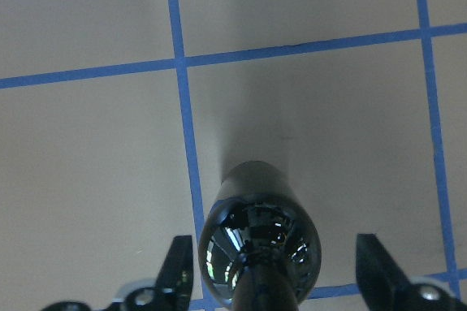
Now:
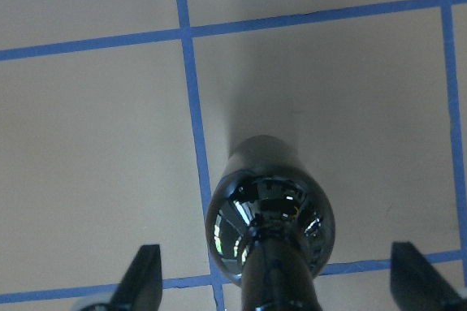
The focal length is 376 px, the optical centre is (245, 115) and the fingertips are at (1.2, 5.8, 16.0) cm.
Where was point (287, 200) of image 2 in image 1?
[276, 226]
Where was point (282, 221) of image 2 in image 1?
[270, 247]
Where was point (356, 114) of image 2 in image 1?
[343, 140]
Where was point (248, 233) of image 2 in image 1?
[238, 259]
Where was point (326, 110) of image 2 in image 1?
[315, 136]
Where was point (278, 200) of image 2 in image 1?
[267, 226]
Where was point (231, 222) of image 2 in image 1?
[223, 248]
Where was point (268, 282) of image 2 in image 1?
[256, 306]
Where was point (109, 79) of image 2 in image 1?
[106, 106]
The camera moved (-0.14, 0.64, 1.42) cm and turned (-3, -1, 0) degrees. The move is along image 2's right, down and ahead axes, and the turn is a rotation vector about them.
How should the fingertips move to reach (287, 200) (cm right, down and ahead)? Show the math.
In image 1: (276, 226)
Lens distortion: small
Without the rotation = (276, 226) rotated by (3, 1, 0) degrees = (282, 205)
Parallax in x = 282 - 287 = -5 px, too small to triangulate
Depth by eye ≈ 19.1 cm
Right of the camera = (x - centre x) · depth / focal length = (287 - 245) · 19.1 / 376 = 2.1 cm
Down from the camera = (y - centre y) · depth / focal length = (200 - 115) · 19.1 / 376 = 4.3 cm
From the fingertips = (right, down, depth) - fingertips = (2.1, 4.3, 19.1) - (1.2, 5.8, 16.0) = (0.9, -1.5, 3.1) cm
Between the fingers? no
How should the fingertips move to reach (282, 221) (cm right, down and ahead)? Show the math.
In image 1: (270, 247)
Lens distortion: small
Without the rotation = (270, 247) rotated by (3, 1, 0) degrees = (276, 225)
Parallax in x = 276 - 282 = -6 px, too small to triangulate
Depth by eye ≈ 18.4 cm
Right of the camera = (x - centre x) · depth / focal length = (282 - 245) · 18.4 / 376 = 1.8 cm
Down from the camera = (y - centre y) · depth / focal length = (221 - 115) · 18.4 / 376 = 5.2 cm
From the fingertips = (right, down, depth) - fingertips = (1.8, 5.2, 18.4) - (1.2, 5.8, 16.0) = (0.6, -0.6, 2.4) cm
Between the fingers? no
